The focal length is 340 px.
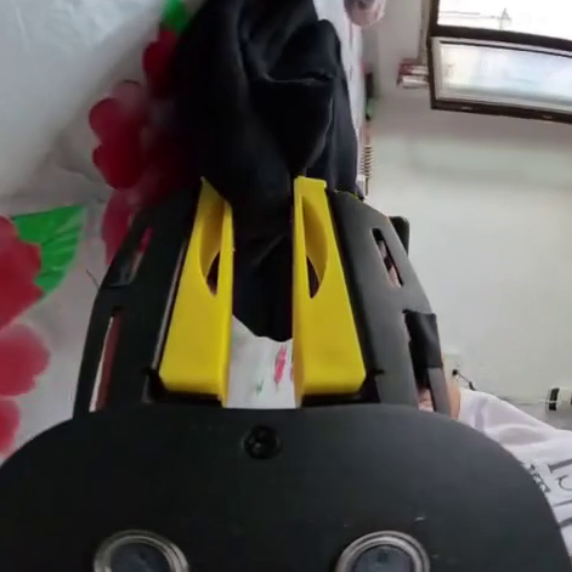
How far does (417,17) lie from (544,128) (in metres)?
1.01

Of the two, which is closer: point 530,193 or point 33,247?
point 33,247

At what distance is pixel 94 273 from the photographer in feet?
0.49

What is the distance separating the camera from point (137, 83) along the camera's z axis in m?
0.14

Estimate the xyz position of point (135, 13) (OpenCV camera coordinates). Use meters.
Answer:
(-0.077, -0.129, 0.121)

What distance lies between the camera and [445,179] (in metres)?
1.71

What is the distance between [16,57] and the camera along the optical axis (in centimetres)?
7.7

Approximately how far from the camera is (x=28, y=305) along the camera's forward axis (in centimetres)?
11.6

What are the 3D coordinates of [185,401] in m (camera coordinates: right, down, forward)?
(-0.021, 0.025, 0.071)

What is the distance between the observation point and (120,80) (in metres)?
0.13

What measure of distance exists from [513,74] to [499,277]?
1.19 m

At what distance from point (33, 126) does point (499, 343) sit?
6.087 feet

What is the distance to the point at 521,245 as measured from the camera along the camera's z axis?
5.067 feet

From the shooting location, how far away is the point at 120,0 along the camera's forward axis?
10.8 centimetres

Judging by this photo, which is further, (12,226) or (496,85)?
(496,85)

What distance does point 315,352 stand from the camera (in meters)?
0.07

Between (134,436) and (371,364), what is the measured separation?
4.8 centimetres

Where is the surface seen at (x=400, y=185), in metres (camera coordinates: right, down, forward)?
(0.646, -0.535, 1.789)

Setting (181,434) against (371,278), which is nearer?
(181,434)

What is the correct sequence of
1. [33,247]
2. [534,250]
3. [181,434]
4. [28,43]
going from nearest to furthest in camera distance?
[181,434], [28,43], [33,247], [534,250]

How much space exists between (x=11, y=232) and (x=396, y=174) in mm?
1942

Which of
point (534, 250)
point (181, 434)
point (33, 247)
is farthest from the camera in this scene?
point (534, 250)
